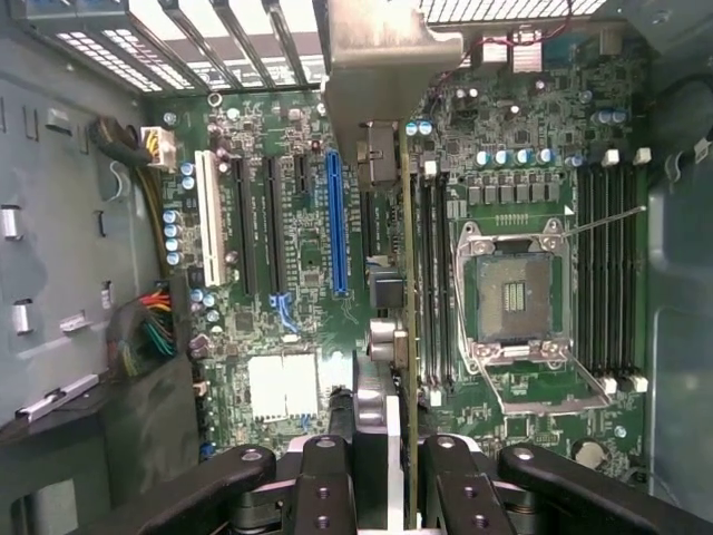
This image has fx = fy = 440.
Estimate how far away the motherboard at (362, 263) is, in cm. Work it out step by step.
True size ≈ 30.5 cm
Opposite edges: (186, 270), (644, 254)
Size in pixels = √((644 - 186)² + (270 - 254)²) = 458 px
Depth = focal length · true size / size in pixels = 440 · 30.5 / 458 = 29.3 cm
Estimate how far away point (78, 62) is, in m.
0.22
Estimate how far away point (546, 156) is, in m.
0.28
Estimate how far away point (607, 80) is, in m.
0.28
